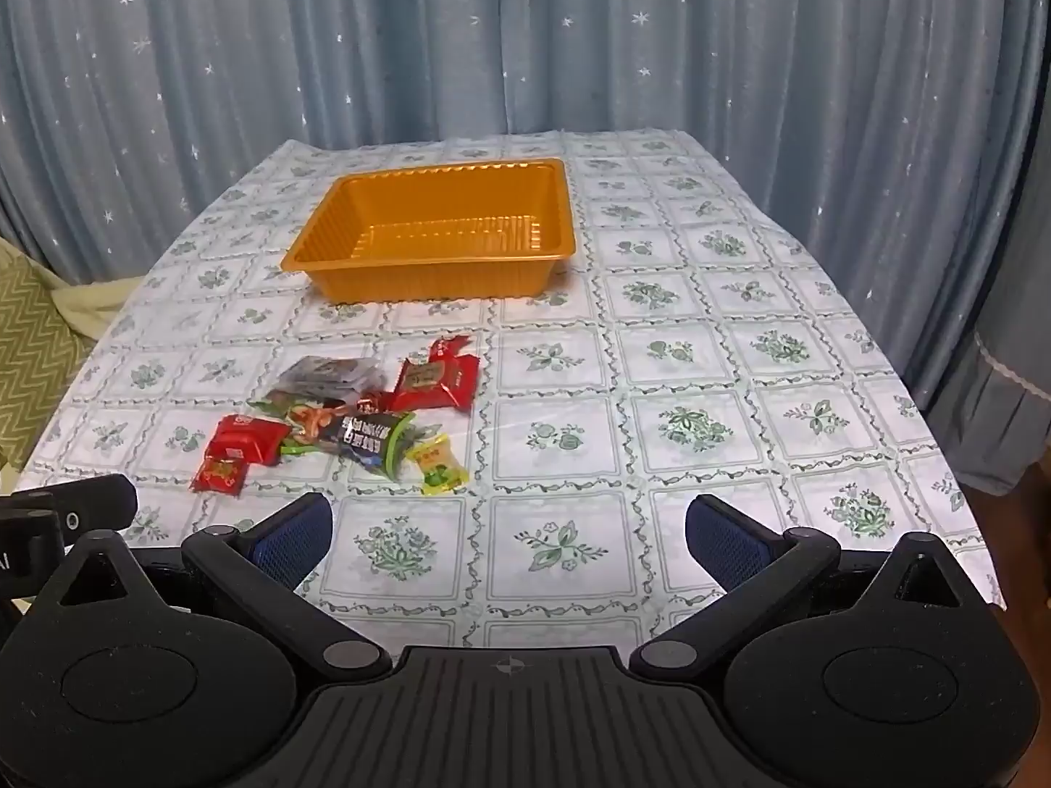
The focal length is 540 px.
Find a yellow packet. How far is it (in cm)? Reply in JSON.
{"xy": [432, 457], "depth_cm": 35.9}
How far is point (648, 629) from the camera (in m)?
0.264
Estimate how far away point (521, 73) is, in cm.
87.3
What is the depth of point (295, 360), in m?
0.467
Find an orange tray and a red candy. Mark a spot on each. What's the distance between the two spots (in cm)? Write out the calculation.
Orange tray: at (480, 228), depth ~ 61.8 cm
Red candy: at (447, 379), depth ~ 39.2 cm
Gap across the image ~ 17.1 cm
Depth gap = 61.8 - 39.2 = 22.6 cm
Total distance = sqrt(gap across the image**2 + depth gap**2) = sqrt(17.1**2 + 22.6**2) = 28.3 cm
